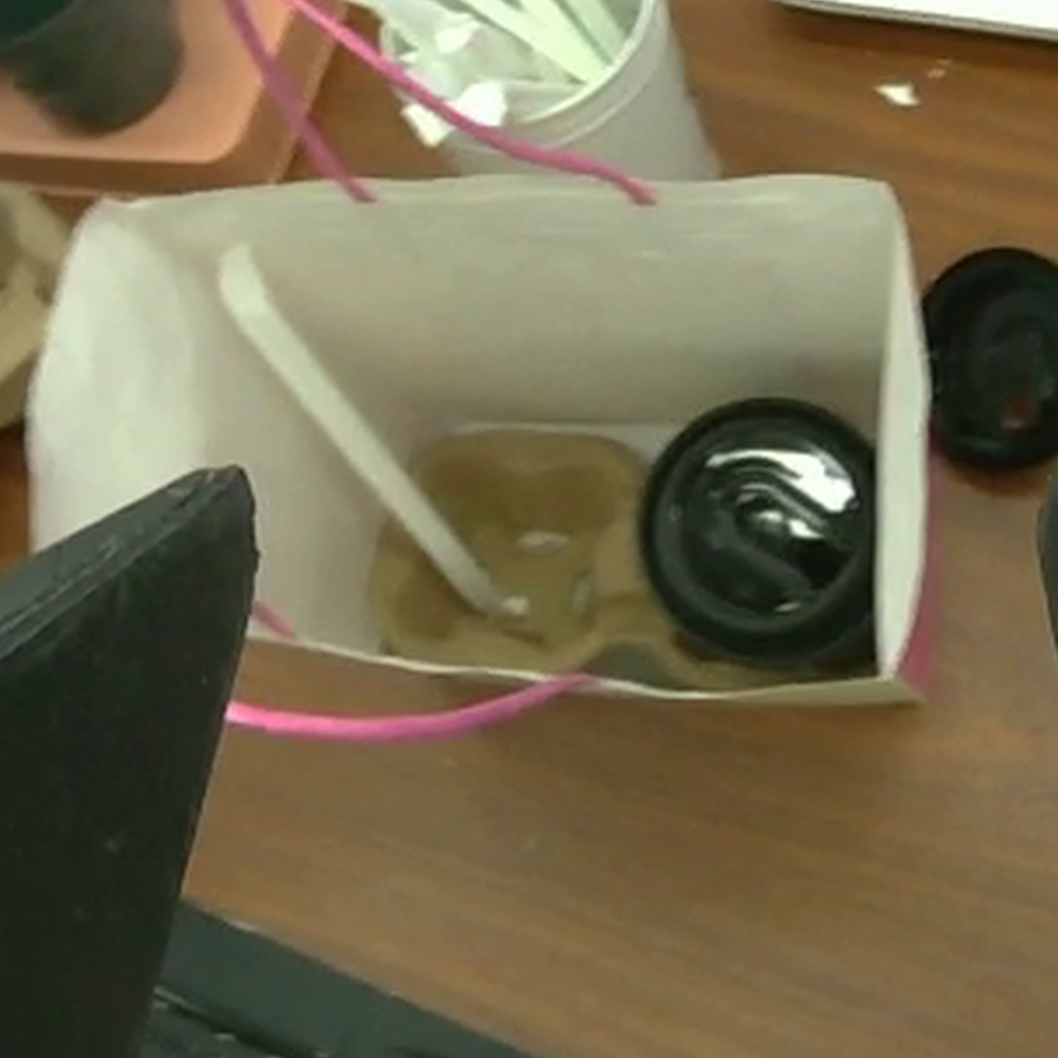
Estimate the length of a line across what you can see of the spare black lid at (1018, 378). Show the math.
True size ≈ 8.9 cm
Edge pixels: (1007, 251), (1026, 470)
Size in the image = √((1026 − 1007)² + (470 − 251)²) = 220 px
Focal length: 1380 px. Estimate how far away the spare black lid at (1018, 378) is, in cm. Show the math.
Distance from the camera = focal length × true size / size in the image = 1380 × 8.9 / 220 = 55.8 cm
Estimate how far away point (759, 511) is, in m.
0.443
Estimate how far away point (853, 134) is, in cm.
63.9
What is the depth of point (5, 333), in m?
0.651
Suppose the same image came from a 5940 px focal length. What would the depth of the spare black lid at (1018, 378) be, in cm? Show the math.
Distance from the camera = focal length × true size / size in the image = 5940 × 8.9 / 220 = 240.3 cm
